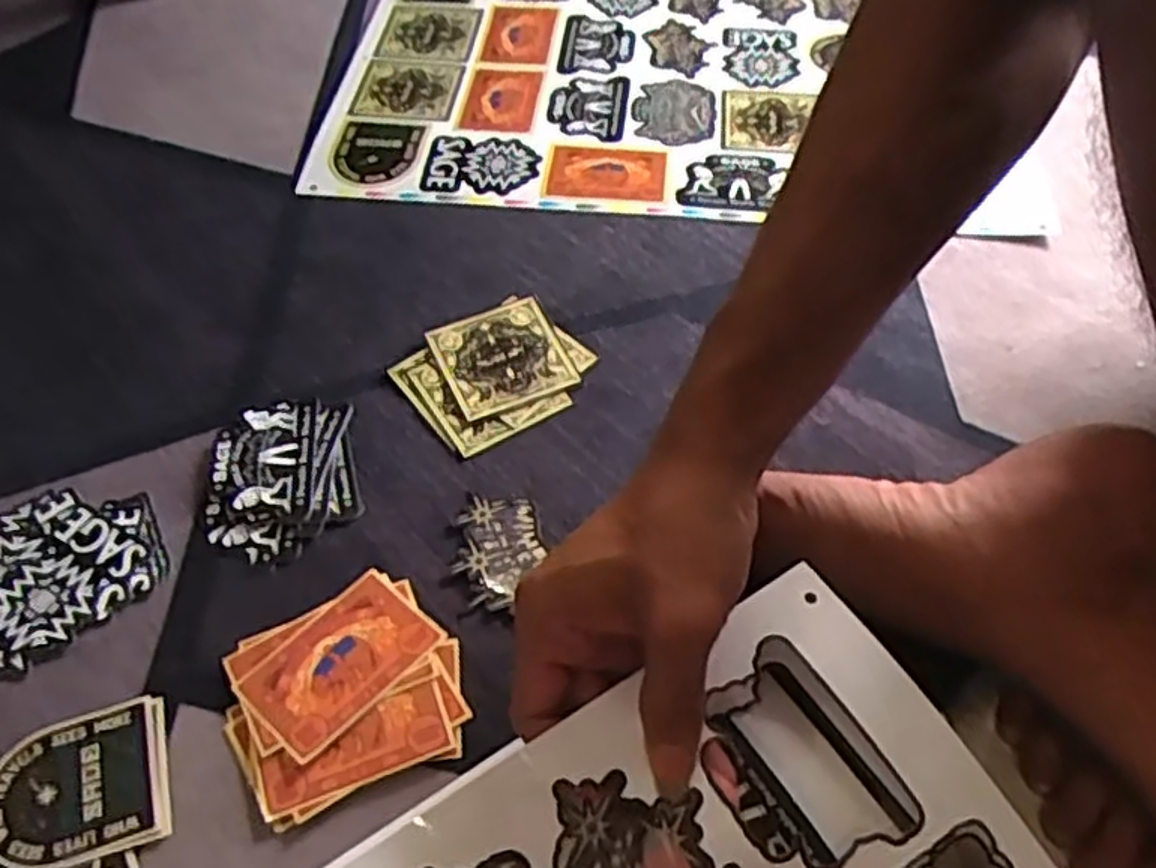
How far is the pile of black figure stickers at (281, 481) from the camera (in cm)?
46.3
